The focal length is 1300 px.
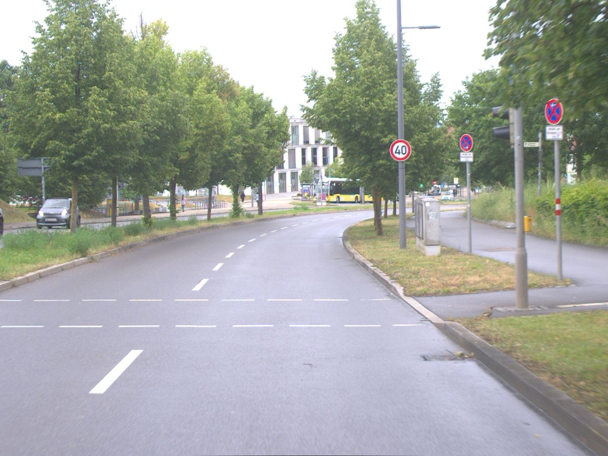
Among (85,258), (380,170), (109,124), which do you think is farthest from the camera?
(380,170)

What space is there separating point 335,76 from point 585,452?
39223mm

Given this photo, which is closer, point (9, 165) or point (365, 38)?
point (365, 38)

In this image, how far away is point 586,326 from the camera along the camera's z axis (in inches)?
577

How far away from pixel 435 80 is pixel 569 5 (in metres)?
37.6

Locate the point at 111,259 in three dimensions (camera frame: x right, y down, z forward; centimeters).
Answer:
(-479, 78, 3235)

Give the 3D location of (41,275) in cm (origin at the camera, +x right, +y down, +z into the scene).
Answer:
(-494, 89, 2444)

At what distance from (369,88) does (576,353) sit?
106ft

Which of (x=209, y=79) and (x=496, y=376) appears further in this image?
(x=209, y=79)

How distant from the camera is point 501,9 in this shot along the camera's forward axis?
10487 mm

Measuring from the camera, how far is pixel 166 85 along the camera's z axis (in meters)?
45.6

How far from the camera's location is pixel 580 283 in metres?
20.7

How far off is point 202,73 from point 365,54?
1132 centimetres

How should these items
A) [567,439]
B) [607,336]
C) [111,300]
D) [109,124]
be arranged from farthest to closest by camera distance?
1. [109,124]
2. [111,300]
3. [607,336]
4. [567,439]

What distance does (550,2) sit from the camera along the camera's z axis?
925cm

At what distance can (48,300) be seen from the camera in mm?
19858

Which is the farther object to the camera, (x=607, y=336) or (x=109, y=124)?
(x=109, y=124)

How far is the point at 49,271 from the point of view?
83.0ft

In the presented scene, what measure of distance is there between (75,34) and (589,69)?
3039 centimetres

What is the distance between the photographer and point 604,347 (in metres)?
12.7

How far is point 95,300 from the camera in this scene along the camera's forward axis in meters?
19.9

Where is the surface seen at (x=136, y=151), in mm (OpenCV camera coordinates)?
(-4904, -2241, 38089)

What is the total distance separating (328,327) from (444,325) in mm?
1439
